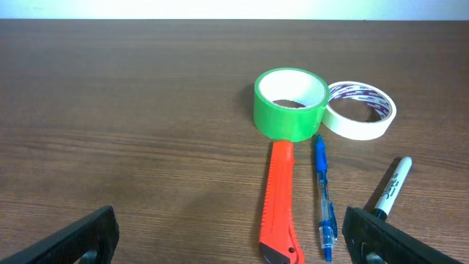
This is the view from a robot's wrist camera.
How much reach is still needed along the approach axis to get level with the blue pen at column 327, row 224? 0.090 m
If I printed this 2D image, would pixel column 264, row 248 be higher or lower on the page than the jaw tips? Lower
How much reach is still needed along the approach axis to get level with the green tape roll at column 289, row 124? 0.180 m
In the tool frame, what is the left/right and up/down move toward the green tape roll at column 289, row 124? Right 0.064 m / down 0.035 m
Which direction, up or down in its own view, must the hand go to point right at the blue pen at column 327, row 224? Down
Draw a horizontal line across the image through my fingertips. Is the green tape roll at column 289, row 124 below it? No
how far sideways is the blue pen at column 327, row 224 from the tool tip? Right 0.087 m
